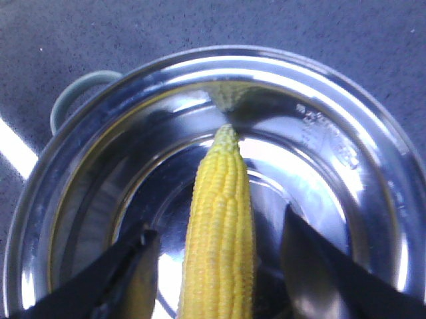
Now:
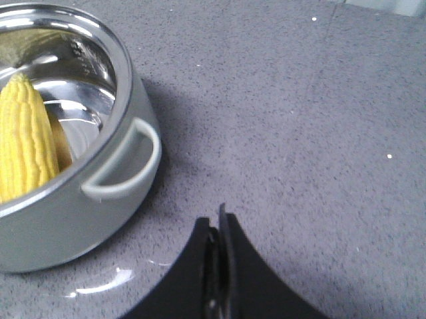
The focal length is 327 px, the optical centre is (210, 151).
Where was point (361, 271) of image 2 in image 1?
out of view
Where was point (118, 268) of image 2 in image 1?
out of view
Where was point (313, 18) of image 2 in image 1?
out of view
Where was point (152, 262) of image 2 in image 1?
out of view
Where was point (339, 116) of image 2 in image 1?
out of view
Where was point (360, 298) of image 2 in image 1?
out of view
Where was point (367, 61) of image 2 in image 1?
out of view
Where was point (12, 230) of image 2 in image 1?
out of view
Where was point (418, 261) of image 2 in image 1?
out of view
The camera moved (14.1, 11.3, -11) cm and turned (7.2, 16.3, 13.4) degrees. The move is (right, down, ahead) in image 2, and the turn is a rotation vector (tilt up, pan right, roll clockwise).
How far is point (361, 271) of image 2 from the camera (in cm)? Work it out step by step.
In image 1: out of view, so can't triangulate
Depth ≈ 31.7 cm
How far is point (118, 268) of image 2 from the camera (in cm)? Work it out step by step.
In image 1: out of view, so can't triangulate
Depth ≈ 32.7 cm
